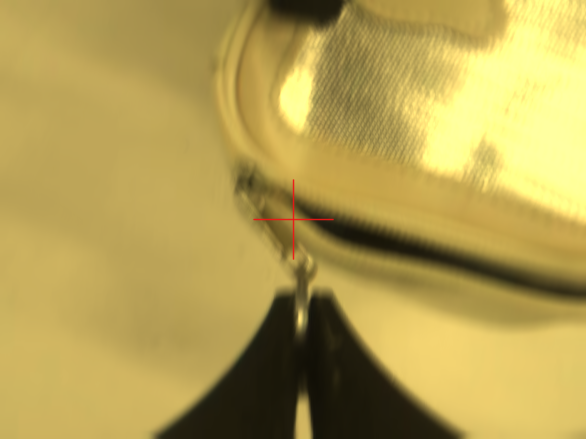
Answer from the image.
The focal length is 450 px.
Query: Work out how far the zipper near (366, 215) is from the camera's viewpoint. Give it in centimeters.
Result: 11.5cm.
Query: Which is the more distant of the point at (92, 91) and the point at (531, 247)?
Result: The point at (92, 91).
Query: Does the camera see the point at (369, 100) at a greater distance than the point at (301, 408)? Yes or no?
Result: No.
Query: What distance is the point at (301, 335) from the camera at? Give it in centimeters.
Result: 10.5cm.
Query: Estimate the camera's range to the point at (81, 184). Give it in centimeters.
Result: 26.9cm.
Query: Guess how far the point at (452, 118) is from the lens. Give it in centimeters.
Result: 12.3cm.
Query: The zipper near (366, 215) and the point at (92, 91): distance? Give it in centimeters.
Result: 22.7cm.
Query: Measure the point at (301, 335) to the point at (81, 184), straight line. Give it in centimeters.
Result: 21.2cm.
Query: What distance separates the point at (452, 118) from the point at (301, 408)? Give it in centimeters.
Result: 18.3cm.
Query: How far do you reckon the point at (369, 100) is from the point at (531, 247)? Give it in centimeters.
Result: 5.6cm.
